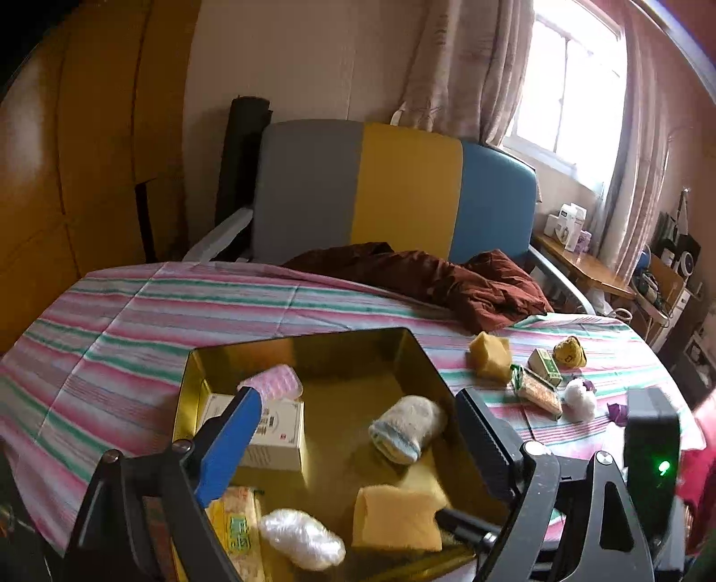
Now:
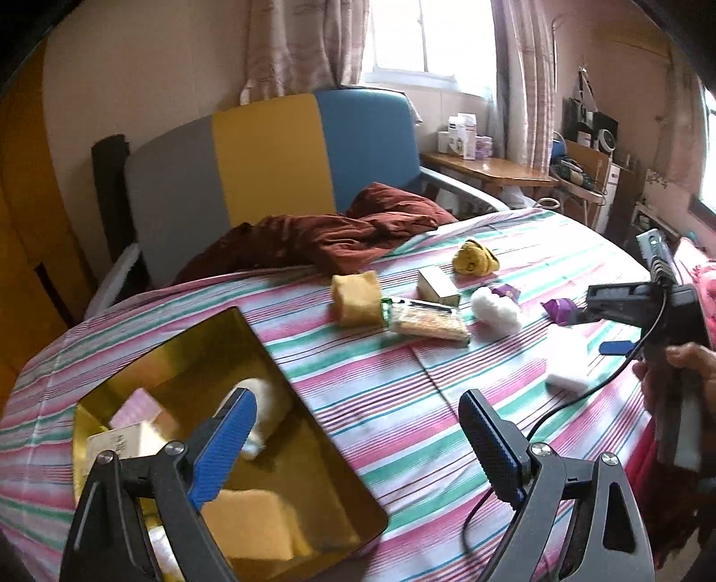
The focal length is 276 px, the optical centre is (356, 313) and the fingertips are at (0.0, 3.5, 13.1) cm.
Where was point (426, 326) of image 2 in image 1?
[539, 396]
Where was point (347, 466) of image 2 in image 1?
[484, 489]
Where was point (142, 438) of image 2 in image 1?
[301, 421]
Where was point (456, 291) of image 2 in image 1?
[558, 375]
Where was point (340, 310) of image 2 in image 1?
[481, 362]
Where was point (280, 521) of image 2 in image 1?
[434, 520]
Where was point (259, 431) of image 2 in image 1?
[421, 442]
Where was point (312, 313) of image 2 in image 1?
[452, 355]
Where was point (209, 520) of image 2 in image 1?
[370, 507]
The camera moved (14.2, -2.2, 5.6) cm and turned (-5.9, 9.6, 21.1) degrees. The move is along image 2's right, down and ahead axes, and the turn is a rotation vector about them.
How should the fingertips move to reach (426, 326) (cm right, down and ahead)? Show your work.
In image 1: (539, 396)
Lens distortion: too large to triangulate
Estimated depth ≈ 29.8 cm
Right of the camera = (x − centre x) × depth ÷ focal length = (426 − 356) × 29.8 ÷ 276 = 7.6 cm
Down from the camera = (y − centre y) × depth ÷ focal length = (326 − 313) × 29.8 ÷ 276 = 1.4 cm
From the fingertips = (right, down, depth) − fingertips = (7.6, 1.4, 29.8) − (0.0, 3.5, 13.1) = (7.6, -2.1, 16.7) cm
Between the fingers? no
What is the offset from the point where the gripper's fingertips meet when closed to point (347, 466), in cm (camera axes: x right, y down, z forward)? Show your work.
In image 1: (484, 489)
Lens distortion: too large to triangulate
Estimated depth ≈ 17.1 cm
Right of the camera ≈ -0.6 cm
Down from the camera ≈ 10.6 cm
From the fingertips = (right, down, depth) − fingertips = (-0.6, 10.6, 17.1) − (0.0, 3.5, 13.1) = (-0.6, 7.1, 4.0) cm
Between the fingers? no
